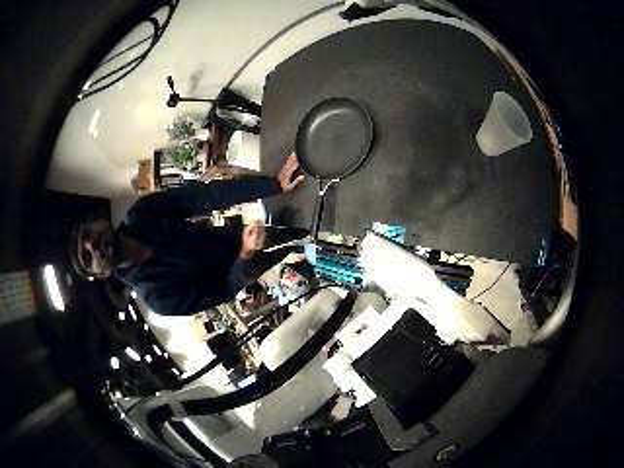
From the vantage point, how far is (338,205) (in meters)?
0.464

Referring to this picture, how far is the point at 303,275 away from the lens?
1.350 meters

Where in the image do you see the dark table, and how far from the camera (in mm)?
(429, 186), 285 mm

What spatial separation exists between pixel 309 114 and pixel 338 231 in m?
0.412

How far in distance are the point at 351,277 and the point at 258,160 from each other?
1.146 metres

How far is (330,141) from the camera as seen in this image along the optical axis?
428 millimetres

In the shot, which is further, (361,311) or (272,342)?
(361,311)

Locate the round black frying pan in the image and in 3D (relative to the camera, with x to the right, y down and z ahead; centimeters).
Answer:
(334, 137), at (7.7, -29.7, 41.8)

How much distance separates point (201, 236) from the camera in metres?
0.464

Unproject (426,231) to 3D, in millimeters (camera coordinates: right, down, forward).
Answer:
(288, 1, 307)

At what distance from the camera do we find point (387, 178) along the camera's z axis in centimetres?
35.2

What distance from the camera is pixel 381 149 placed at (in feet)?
1.128

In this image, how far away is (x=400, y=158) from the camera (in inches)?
12.51

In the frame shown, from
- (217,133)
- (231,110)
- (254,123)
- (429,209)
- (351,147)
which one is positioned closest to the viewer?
(429,209)

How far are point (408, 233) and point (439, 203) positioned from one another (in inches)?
4.27

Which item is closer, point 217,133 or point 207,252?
point 207,252

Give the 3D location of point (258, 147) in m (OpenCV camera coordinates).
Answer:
(-0.442, -0.715, 1.118)

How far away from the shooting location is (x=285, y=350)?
185 millimetres

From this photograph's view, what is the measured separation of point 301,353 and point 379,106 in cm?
59.4
